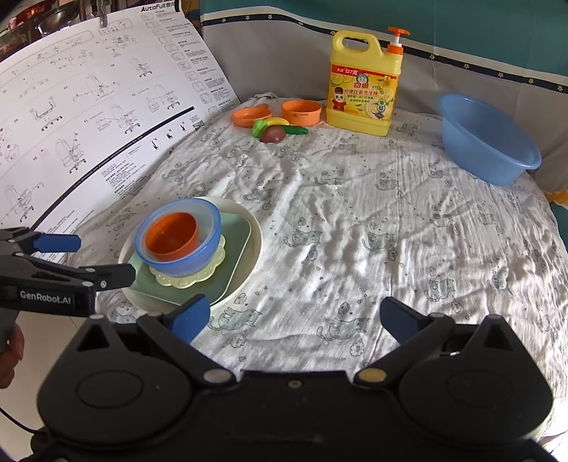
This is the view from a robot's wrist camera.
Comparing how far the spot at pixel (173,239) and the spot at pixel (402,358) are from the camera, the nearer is the spot at pixel (402,358).
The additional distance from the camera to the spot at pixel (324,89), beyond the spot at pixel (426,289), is 37.4 centimeters.
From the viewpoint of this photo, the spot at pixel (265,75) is 68.8 centimeters away.
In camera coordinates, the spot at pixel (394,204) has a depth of 38.3 centimeters.
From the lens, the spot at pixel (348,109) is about 52.0 centimeters away.
